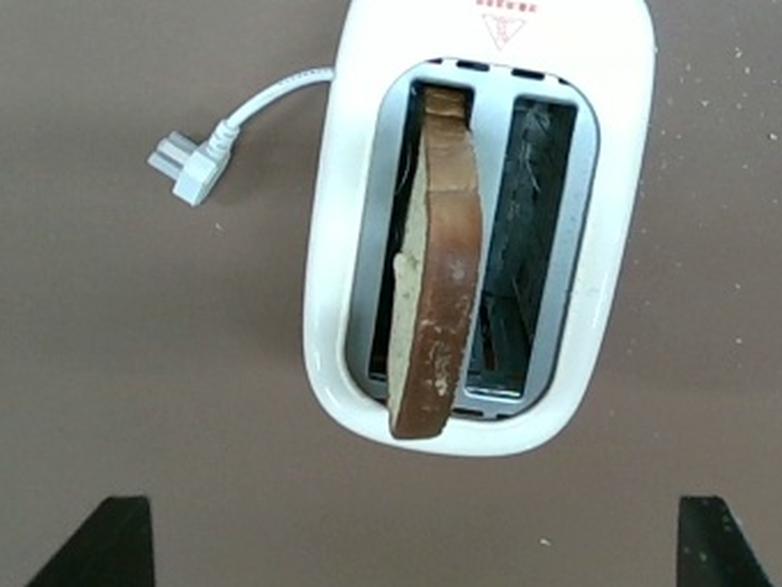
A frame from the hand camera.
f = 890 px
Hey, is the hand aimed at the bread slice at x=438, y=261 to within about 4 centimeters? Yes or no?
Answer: Yes
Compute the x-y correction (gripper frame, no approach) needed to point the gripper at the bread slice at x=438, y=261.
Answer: Left: 0.1 inches and up: 1.0 inches
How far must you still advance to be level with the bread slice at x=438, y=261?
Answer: Roughly 5.0 inches
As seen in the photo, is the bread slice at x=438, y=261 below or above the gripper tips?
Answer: Above
